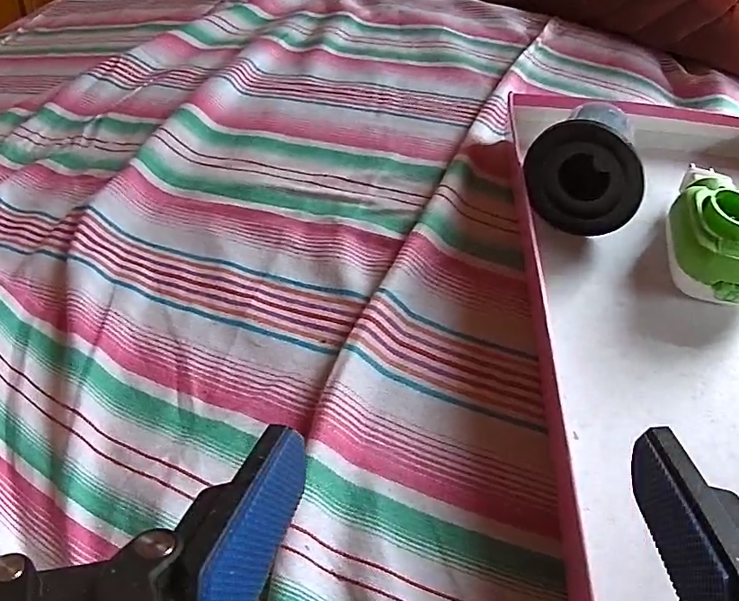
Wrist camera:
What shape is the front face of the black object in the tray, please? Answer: It is round, with a hole in the middle.
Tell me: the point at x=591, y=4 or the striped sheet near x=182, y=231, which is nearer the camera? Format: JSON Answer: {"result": "striped sheet near x=182, y=231"}
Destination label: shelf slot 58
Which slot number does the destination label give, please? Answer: Slot 58
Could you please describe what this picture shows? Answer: A gripper is held over a striped cloth, beside a shallow white tray with a pink rim that holds a round black object and a green and white item.
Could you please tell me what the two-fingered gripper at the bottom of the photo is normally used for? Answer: It is normally used for grasping and holding objects.
